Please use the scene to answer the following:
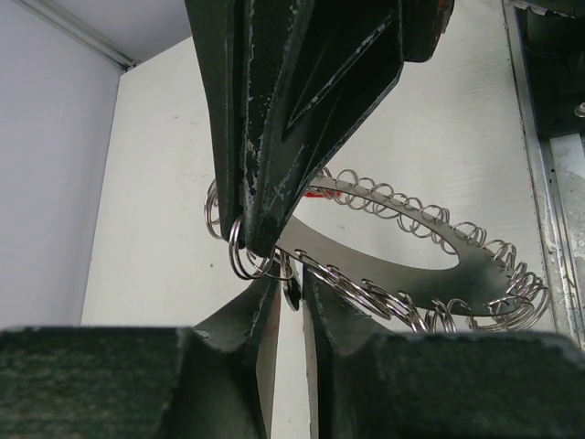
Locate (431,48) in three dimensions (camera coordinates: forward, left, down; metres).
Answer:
(0.114, -0.044, -0.056)

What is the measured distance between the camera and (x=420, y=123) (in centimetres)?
38.8

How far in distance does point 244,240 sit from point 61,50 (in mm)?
808

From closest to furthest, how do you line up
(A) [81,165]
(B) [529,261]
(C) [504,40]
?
(B) [529,261], (C) [504,40], (A) [81,165]

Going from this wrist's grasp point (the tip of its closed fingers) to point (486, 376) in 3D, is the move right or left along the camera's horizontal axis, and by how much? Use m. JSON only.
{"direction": "right", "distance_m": 0.017}

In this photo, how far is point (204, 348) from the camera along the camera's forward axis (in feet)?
0.14

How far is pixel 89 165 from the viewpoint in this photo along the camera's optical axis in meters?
0.71

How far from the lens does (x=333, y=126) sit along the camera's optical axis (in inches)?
4.68

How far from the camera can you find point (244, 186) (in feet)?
0.32

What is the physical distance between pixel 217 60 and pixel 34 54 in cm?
77.5

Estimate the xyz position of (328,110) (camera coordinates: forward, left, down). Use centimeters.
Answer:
(11.7, -1.2, -3.7)

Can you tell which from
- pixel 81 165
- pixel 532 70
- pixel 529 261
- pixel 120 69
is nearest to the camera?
pixel 529 261

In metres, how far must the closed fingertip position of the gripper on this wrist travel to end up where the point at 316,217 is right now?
0.28

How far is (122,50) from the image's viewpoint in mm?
781

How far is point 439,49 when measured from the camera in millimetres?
395

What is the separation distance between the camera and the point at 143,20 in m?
0.70

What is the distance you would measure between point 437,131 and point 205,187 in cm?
33.4

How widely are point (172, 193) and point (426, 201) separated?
15.69 inches

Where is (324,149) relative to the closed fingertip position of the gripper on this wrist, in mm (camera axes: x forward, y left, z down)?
(-31, -10, -42)

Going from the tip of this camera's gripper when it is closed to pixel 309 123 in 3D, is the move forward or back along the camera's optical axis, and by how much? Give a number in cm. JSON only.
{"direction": "back", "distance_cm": 4.1}

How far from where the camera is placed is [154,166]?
0.62 m

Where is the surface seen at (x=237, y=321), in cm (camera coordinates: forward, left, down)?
(8.3, 1.3, 2.3)

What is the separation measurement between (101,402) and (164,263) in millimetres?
558

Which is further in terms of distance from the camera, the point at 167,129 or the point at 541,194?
the point at 167,129

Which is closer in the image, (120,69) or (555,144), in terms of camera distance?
(555,144)

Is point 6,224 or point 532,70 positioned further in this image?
point 6,224

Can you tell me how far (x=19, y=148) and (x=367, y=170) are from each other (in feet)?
1.96
